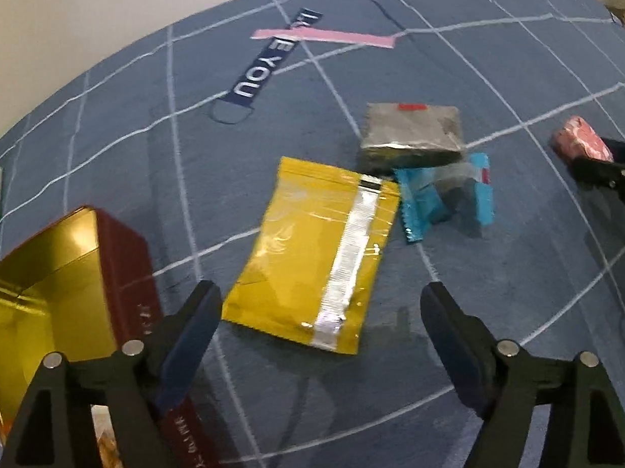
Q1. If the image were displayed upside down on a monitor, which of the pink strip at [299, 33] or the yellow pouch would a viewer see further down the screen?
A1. The pink strip.

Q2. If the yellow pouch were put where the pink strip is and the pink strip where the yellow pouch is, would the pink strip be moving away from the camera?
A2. No.

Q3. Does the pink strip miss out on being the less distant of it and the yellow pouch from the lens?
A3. Yes.

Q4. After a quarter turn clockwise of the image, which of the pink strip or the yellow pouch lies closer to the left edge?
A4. The yellow pouch.

